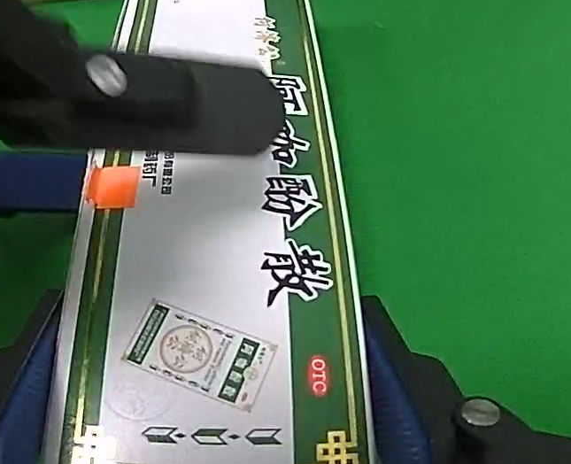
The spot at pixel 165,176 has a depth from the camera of 0.121 m.
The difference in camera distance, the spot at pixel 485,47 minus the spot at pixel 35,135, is 0.116 m.
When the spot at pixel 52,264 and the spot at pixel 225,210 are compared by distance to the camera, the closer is the spot at pixel 225,210.
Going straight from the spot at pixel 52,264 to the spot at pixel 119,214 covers 0.069 m.
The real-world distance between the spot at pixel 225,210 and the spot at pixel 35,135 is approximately 0.051 m.
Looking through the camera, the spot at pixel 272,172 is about 0.127 m away.
